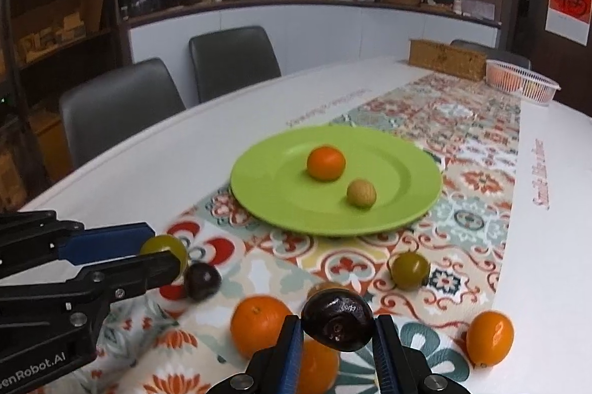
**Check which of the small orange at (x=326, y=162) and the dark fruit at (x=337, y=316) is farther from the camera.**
The small orange

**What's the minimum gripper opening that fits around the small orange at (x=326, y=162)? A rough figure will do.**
4 centimeters

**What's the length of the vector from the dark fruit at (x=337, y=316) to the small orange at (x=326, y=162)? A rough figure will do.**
22 centimeters

